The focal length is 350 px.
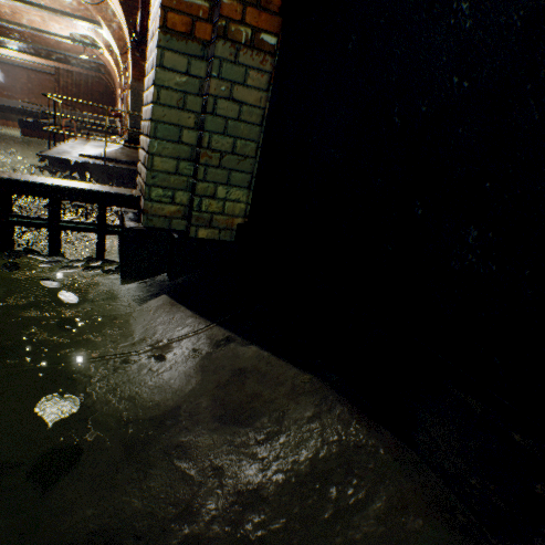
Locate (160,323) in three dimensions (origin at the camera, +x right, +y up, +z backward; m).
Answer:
(-0.59, -0.27, -1.79)

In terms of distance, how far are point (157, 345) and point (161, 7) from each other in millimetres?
1793

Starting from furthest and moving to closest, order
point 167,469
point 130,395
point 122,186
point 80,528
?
point 122,186
point 130,395
point 167,469
point 80,528

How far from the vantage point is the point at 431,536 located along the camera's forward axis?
0.78 metres

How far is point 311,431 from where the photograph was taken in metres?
1.07

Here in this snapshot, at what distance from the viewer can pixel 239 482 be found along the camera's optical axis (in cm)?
98

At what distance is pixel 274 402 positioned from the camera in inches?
47.2

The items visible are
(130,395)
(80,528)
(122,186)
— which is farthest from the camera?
(122,186)

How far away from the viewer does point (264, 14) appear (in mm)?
2008

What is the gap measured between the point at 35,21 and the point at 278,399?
2166 cm

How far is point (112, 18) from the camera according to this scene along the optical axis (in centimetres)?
1276

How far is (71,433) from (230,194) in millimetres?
1615

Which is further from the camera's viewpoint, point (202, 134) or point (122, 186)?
point (122, 186)

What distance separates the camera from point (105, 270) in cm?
228

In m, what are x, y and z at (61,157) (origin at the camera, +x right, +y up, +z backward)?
(-5.13, 2.77, -8.27)

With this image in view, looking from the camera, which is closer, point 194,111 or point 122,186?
point 194,111

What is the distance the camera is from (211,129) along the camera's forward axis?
210cm

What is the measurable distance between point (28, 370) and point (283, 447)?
112 centimetres

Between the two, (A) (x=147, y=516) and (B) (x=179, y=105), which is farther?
(B) (x=179, y=105)

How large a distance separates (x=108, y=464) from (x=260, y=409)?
0.51 meters

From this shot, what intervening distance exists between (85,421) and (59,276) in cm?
145

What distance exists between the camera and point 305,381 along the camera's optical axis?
125cm

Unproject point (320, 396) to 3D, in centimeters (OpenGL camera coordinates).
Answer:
(15, -41, -118)
